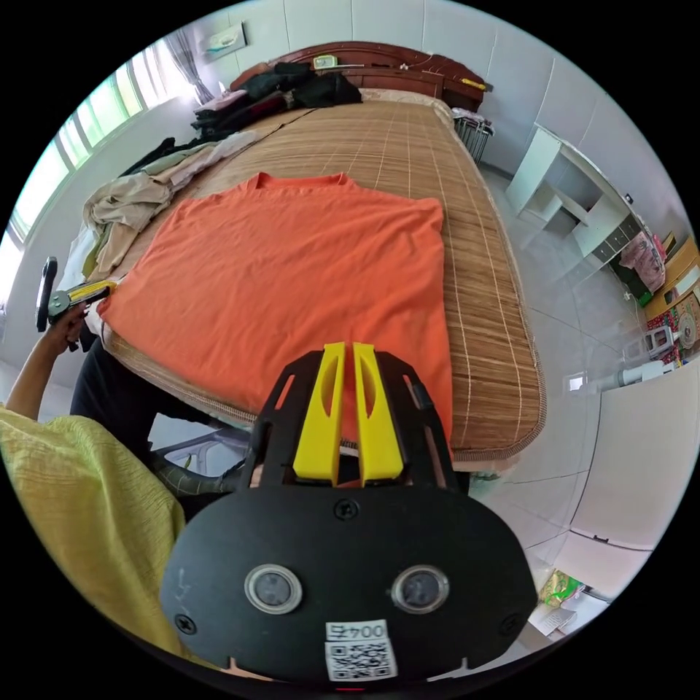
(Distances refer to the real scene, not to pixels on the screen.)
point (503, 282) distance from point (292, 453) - 31.4 centimeters
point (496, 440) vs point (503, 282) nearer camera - point (496, 440)
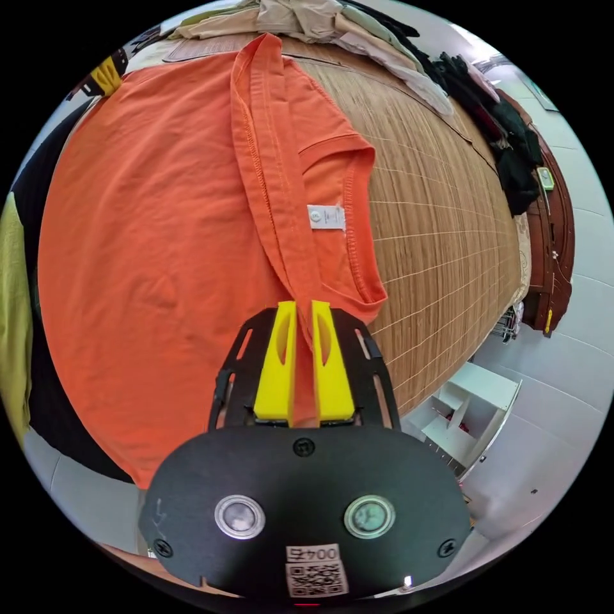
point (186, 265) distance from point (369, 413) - 17.0 centimeters
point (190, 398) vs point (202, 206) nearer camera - point (202, 206)
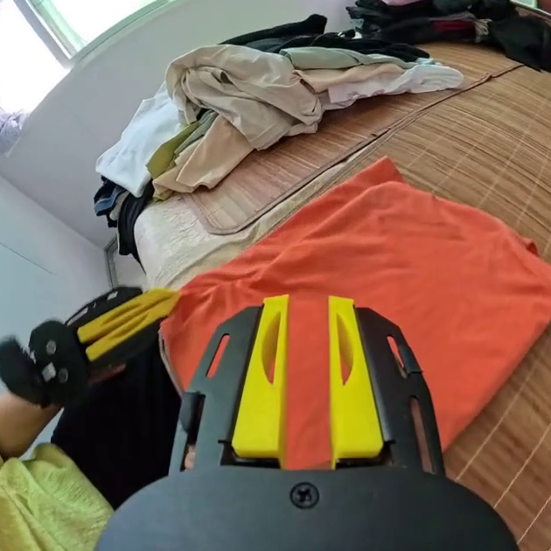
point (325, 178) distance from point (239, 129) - 21.0 centimeters
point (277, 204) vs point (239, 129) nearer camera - point (277, 204)
